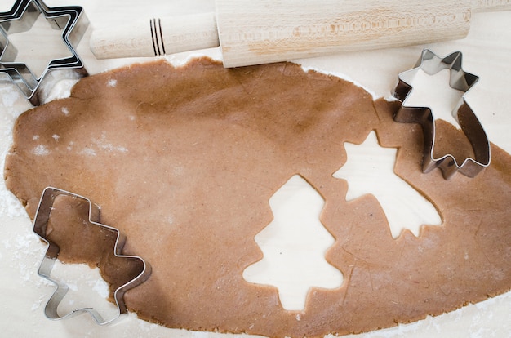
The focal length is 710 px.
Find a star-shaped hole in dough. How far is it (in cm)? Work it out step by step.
Pixel: (385, 186)
Opposite edges: (344, 143), (428, 224)
Apparent size = √((428 − 344)² + (224 − 143)²) = 117 px
True size ≈ 7.0 cm
Depth = focal length × true size ÷ apparent size = 710 × 7.0 ÷ 117 = 42.5 cm
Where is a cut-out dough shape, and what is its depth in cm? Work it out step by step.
Pixel: (294, 246)
Opposite edges: (292, 309), (297, 175)
Apparent size = √((297 − 292)² + (309 − 175)²) = 134 px
True size ≈ 7.9 cm
Depth = focal length × true size ÷ apparent size = 710 × 7.9 ÷ 134 = 41.9 cm
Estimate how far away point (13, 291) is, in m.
0.421
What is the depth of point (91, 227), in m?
0.421
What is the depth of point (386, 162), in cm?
42.9
